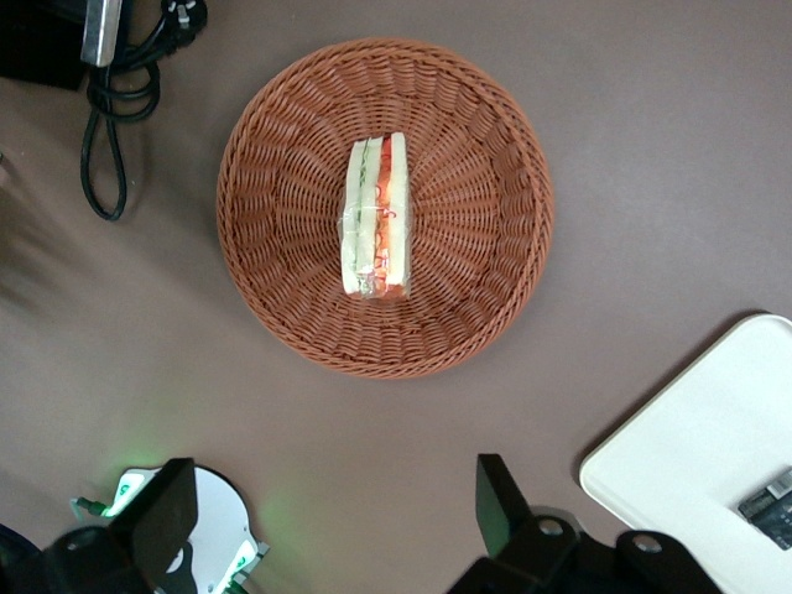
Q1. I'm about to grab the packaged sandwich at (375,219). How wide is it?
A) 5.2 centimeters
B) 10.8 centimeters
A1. A

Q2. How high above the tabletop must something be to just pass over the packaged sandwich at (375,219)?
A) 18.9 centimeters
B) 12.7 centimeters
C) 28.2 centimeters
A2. B

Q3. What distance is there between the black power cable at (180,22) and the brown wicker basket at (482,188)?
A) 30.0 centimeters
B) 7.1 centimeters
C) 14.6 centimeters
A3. A

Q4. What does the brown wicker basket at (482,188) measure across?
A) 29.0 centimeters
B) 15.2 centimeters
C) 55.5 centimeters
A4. A

